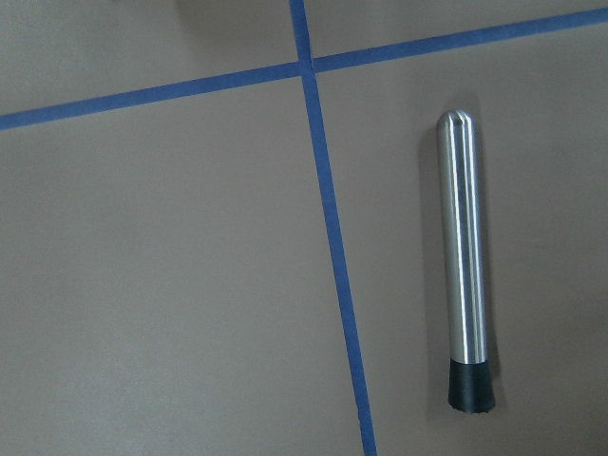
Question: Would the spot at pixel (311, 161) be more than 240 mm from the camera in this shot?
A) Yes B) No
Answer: A) Yes

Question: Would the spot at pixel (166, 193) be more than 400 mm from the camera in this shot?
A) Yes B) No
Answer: B) No

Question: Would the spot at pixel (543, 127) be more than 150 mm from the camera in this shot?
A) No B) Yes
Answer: B) Yes

